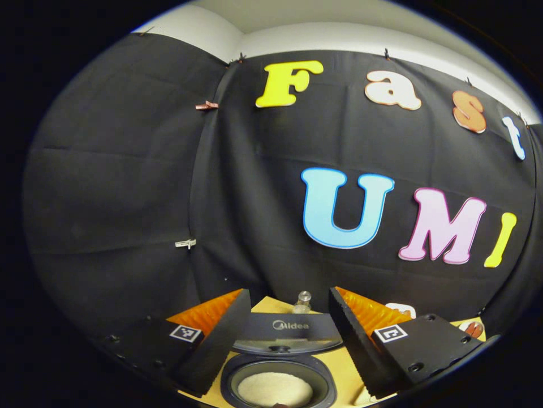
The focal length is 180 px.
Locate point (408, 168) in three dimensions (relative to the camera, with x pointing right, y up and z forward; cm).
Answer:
(46.2, 14.4, 47.5)

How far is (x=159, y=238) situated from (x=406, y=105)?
3.766ft

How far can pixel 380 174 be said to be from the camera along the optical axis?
1.708ft

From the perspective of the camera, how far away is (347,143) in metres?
0.562

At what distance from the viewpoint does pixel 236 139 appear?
70.9cm

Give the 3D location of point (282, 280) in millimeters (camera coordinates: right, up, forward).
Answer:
(38, -342, 654)

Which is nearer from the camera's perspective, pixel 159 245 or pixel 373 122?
pixel 373 122

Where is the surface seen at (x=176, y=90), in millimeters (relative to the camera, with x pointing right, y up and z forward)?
(-423, 550, 549)

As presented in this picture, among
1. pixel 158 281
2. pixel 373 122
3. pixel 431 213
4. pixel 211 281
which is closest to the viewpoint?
pixel 431 213

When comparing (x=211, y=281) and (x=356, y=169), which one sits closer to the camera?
(x=356, y=169)

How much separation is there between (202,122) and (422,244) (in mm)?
1068

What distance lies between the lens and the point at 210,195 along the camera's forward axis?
2.517 ft

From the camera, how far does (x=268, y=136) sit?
68.4 cm

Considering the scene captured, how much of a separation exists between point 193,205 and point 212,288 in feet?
1.491

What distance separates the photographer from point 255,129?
0.707 m

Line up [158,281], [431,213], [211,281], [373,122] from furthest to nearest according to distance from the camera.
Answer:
[211,281]
[158,281]
[373,122]
[431,213]

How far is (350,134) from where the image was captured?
55.4 centimetres

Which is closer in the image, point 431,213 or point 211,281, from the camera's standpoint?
point 431,213

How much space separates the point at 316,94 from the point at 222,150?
1.578 ft

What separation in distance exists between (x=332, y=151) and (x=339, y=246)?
1.246ft

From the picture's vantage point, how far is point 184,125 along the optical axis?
648 mm

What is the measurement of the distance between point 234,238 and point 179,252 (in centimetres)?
27.3

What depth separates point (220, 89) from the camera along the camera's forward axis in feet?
2.379
